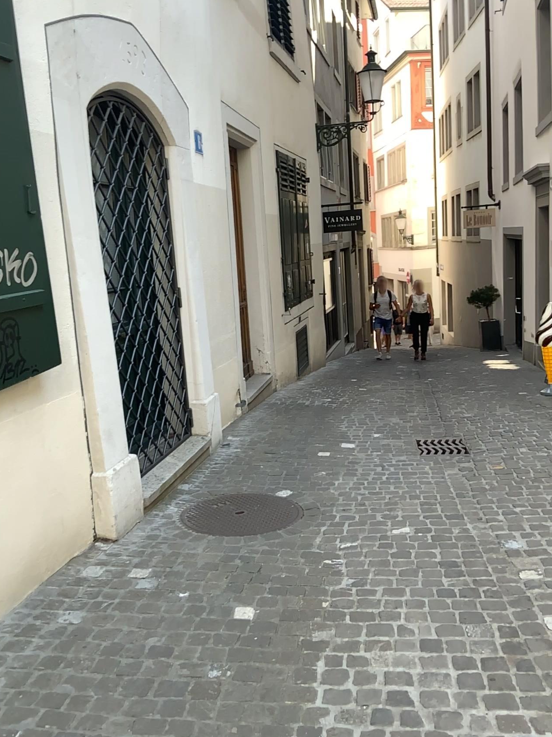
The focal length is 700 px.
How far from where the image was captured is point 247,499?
4268mm

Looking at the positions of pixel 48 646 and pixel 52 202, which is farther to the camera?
pixel 52 202

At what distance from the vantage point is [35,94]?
316 centimetres

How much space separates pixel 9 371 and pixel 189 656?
1.32 m

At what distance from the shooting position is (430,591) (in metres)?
2.96

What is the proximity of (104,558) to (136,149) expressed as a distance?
8.46 feet

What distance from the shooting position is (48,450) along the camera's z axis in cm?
327

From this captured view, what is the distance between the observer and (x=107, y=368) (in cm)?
371

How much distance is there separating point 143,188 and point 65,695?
10.7 ft

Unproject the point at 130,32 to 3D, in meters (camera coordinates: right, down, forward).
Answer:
(-0.85, -1.96, 4.07)

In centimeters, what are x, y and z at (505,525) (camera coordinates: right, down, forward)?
(119, 81, 359)

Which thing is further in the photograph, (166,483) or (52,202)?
(166,483)

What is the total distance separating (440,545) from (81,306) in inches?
85.0

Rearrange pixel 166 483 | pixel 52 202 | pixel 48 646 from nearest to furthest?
pixel 48 646 < pixel 52 202 < pixel 166 483

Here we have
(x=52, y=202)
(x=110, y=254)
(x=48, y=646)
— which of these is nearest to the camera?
(x=48, y=646)

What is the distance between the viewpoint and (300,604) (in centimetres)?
293

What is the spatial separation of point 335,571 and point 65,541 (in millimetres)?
1310

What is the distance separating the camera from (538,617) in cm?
268

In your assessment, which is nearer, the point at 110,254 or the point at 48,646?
the point at 48,646

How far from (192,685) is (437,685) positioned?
2.71ft

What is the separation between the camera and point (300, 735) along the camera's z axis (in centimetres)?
212

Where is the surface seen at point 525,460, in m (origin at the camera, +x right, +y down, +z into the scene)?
(1.66, 0.61, 4.61)

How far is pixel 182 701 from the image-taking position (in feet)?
7.57
